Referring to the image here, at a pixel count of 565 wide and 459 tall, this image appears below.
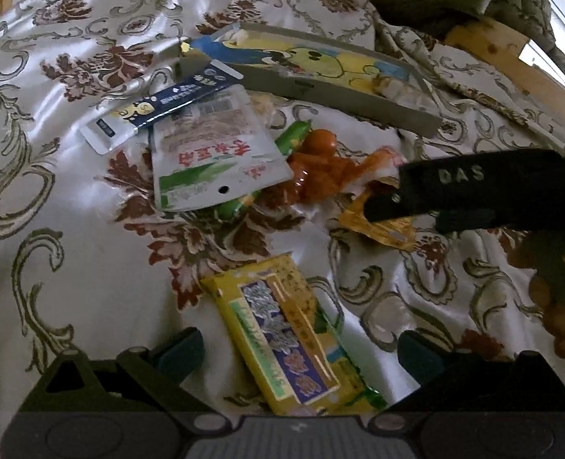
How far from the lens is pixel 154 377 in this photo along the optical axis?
0.244 feet

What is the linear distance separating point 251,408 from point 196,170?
0.165m

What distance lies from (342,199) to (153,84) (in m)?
0.257

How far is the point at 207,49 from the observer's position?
1.308ft

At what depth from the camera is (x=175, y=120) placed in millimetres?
262

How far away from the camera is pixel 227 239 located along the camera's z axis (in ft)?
0.676

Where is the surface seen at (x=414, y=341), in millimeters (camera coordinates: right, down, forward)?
(55, 46, 113)

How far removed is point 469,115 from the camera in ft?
1.341

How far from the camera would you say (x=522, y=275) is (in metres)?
0.244

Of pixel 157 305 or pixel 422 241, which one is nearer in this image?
pixel 157 305

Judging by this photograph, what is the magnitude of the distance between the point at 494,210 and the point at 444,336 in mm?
100

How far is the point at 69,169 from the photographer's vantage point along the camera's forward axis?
0.183m

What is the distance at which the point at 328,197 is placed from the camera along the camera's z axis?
260 millimetres

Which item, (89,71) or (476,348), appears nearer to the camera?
(476,348)

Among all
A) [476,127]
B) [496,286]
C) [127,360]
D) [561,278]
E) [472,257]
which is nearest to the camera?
[127,360]

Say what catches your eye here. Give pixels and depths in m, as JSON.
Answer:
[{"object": "yellow packet", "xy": [289, 336], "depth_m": 0.151}]

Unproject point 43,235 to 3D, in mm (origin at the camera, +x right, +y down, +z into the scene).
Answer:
(-136, 0, 135)

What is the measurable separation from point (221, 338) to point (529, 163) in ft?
0.564
